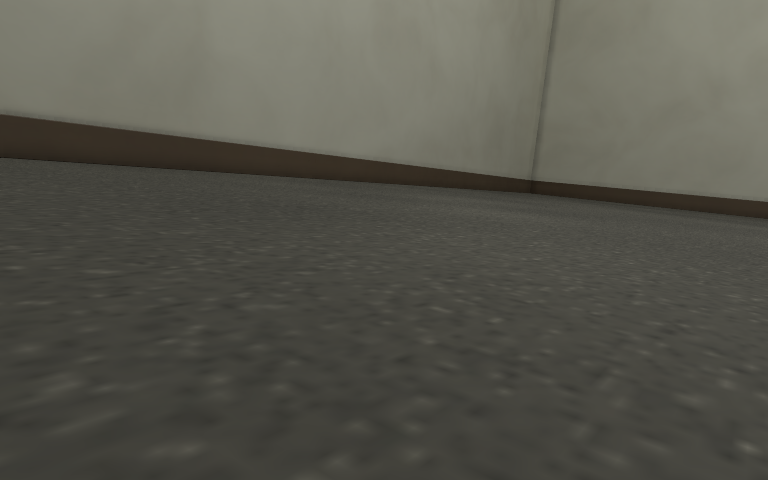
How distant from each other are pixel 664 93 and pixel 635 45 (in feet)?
1.014

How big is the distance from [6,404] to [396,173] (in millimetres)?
1853

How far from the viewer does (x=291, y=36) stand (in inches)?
55.84

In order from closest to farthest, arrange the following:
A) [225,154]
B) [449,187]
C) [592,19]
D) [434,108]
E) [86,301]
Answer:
[86,301]
[225,154]
[434,108]
[449,187]
[592,19]

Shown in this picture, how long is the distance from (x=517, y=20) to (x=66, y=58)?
7.152ft

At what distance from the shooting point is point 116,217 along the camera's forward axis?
30.4 centimetres

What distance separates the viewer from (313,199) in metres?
0.631

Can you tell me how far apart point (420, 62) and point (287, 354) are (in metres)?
1.964

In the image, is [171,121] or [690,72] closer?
[171,121]

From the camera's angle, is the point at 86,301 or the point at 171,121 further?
the point at 171,121

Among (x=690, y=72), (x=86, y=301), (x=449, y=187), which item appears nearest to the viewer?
(x=86, y=301)

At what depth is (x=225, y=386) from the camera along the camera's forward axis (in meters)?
0.095

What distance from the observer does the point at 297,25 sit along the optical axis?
4.689 feet

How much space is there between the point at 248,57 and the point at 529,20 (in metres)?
1.892

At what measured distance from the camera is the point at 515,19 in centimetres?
252.4

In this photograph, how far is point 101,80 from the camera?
1.043m

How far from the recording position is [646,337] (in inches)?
6.17

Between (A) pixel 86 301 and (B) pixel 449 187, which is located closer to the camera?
(A) pixel 86 301

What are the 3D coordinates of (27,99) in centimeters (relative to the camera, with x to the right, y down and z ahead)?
(-68.1, -26.9, 94.6)

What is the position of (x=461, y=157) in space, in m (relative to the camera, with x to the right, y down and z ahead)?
(0.362, -0.385, 2.310)

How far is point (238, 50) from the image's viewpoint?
4.232ft

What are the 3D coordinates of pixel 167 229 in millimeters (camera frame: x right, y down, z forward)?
(-121, -6, 277)

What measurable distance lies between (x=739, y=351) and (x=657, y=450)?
0.089m
